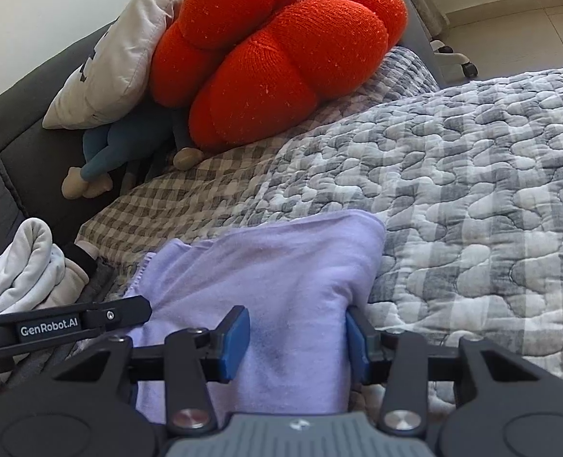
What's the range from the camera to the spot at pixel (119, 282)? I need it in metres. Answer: 0.398 meters
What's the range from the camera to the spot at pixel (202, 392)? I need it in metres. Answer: 0.065 meters
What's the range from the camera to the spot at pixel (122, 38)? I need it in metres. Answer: 0.426 meters
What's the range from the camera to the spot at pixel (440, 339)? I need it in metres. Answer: 0.126 meters
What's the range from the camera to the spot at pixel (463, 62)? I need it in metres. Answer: 1.104 meters
